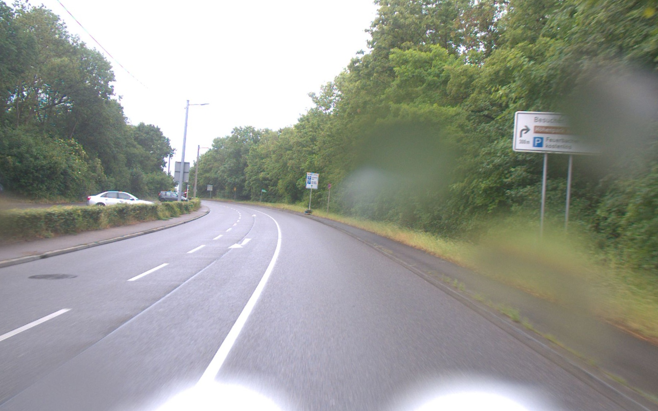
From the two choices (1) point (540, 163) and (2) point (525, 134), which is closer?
(2) point (525, 134)

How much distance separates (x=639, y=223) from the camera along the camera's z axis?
37.0 ft

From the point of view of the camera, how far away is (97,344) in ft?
21.0

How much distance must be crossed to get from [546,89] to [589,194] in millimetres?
3194

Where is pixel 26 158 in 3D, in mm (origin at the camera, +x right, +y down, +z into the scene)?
(-26115, -3848, 51363)

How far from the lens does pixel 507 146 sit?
17721 mm

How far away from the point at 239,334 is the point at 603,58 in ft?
31.0

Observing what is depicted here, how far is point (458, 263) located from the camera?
47.9 feet

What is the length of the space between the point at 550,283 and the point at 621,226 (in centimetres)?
477

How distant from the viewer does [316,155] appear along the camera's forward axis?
75583mm

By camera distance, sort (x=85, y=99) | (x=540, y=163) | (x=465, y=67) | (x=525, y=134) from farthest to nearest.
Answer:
1. (x=85, y=99)
2. (x=465, y=67)
3. (x=540, y=163)
4. (x=525, y=134)

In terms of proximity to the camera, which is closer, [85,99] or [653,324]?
[653,324]

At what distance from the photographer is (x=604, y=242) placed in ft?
45.2

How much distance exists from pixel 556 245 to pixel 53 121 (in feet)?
217

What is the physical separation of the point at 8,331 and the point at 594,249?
11.3m

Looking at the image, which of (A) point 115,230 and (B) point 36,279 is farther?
(A) point 115,230

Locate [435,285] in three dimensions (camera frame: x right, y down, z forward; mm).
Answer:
(2004, 1430, 11081)

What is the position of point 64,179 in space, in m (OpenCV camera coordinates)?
(-25.80, -2.38, 57.99)

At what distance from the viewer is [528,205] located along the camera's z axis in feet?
58.0

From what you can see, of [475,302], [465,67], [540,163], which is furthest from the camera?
[465,67]

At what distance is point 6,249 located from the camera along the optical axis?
1502 cm

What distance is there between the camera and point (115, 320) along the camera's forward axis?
24.7ft

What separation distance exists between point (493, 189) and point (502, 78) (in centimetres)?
386
